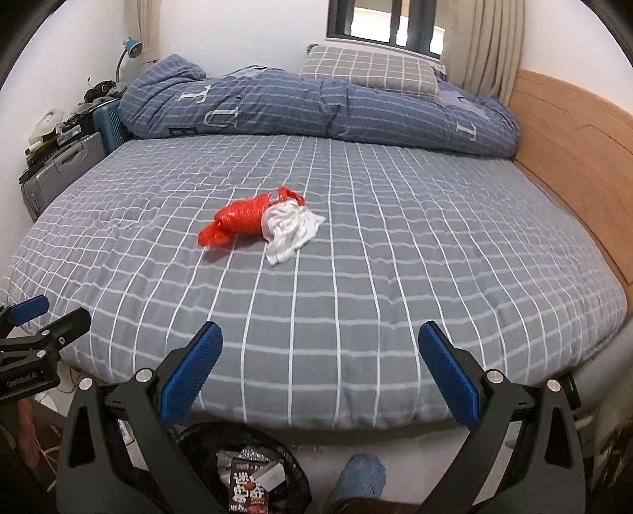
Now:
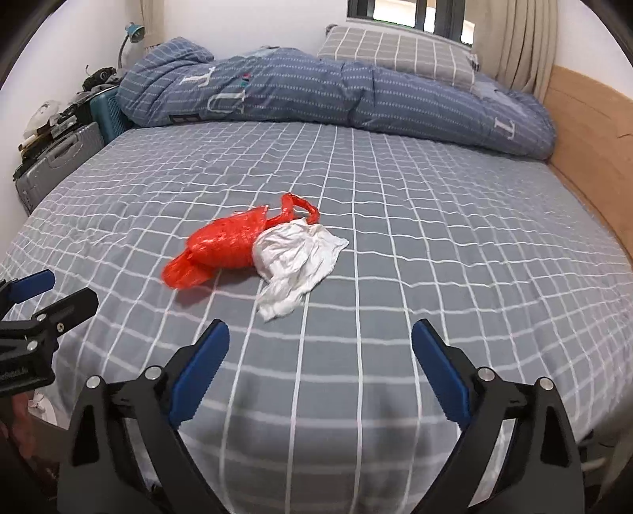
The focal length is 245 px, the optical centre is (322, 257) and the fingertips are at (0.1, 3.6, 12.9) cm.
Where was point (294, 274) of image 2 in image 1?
[290, 235]
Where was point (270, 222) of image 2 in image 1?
[272, 203]
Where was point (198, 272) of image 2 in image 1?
[223, 235]
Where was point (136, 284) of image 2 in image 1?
[168, 252]
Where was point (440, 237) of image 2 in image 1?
[396, 216]
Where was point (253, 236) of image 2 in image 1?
[261, 211]
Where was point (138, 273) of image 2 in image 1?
[169, 245]
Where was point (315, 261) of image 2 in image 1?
[302, 229]
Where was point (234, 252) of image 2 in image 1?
[248, 221]
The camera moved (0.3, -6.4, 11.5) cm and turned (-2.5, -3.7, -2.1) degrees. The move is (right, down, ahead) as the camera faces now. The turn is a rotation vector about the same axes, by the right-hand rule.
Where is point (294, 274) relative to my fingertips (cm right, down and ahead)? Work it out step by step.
In image 1: (290, 235)
Lens distortion: small
Corrected for the turn = (290, 235) rotated by (2.5, 3.7, 2.1) degrees = (307, 223)
Shift in y = 223 - 274 = -51 px
Pixels from centre = 223 - 257 = -34 px
Depth = (focal length × move down - pixels from centre × move ahead) / shift = (245 × (-6.4) - (-34) × 11.5) / (-51) = (-1568 - (-391)) / (-51) = -1177 / (-51) = 23.1 cm
Right of the camera = (x - centre x) × depth / focal length = (294 - 322) × 23.1 / 245 = -2.6 cm
Down from the camera = (y - centre y) × depth / focal length = (274 - 257) × 23.1 / 245 = 1.6 cm
From the fingertips = (right, down, depth) - fingertips = (-2.6, 1.6, 23.1) - (0.1, 3.6, 12.9) = (-2.7, -2.0, 10.2) cm
Between the fingers? no
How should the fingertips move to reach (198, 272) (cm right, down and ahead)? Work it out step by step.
In image 1: (223, 235)
Lens distortion: too large to triangulate
Depth by eye ≈ 21.0 cm
Right of the camera ≈ -11.8 cm
Down from the camera ≈ 1.4 cm
From the fingertips = (right, down, depth) - fingertips = (-11.8, 1.4, 21.0) - (0.1, 3.6, 12.9) = (-11.9, -2.2, 8.1) cm
Between the fingers? no
